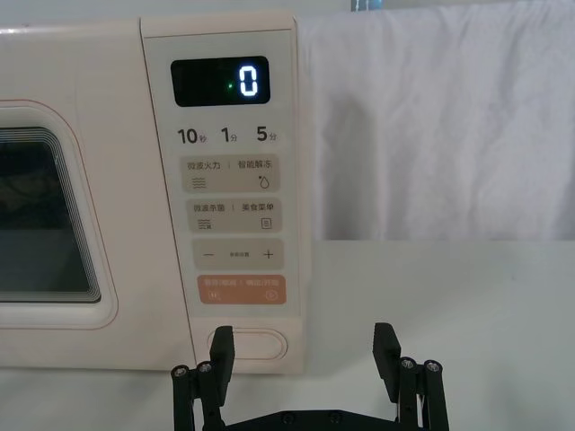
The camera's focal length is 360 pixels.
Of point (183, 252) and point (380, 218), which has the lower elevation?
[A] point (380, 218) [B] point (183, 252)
A
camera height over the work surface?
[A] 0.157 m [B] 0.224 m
B
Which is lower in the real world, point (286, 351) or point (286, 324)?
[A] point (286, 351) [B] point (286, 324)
A
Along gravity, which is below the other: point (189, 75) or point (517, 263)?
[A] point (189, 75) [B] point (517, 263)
B
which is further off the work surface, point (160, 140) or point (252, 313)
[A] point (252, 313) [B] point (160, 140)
B
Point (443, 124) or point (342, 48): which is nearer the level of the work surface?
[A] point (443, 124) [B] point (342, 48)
A
